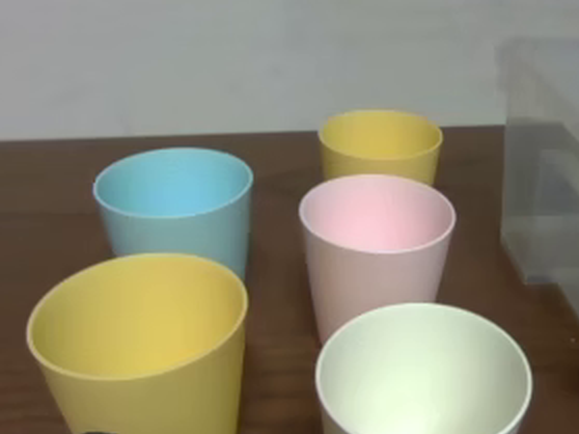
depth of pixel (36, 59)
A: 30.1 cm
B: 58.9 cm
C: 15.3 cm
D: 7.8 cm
B
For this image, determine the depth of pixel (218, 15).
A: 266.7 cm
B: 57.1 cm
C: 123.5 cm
B
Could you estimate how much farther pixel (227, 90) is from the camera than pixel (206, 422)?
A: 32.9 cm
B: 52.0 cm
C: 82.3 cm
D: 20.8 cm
A
